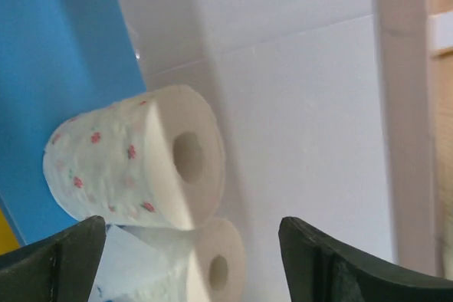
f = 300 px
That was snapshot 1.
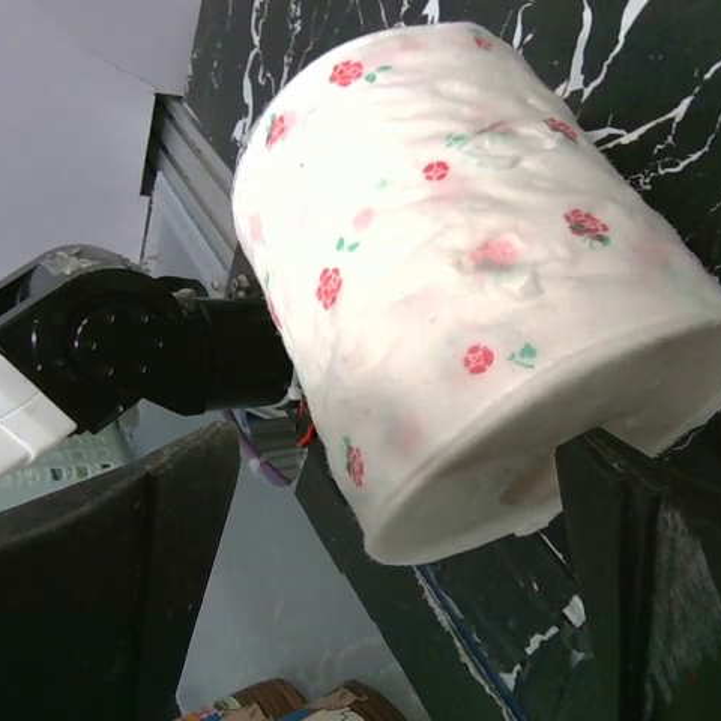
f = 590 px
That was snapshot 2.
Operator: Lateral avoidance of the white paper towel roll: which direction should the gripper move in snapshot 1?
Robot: right
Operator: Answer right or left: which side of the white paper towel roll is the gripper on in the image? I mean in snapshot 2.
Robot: left
